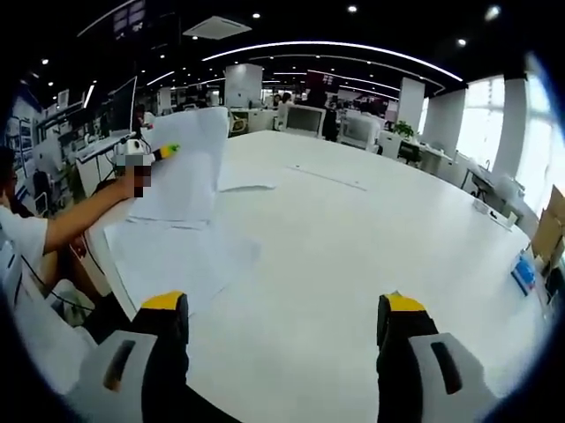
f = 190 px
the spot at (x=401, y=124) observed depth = 104.7 inches
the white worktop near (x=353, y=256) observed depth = 11.3 inches
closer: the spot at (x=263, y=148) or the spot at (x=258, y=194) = the spot at (x=258, y=194)
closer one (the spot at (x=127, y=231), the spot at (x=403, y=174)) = the spot at (x=127, y=231)
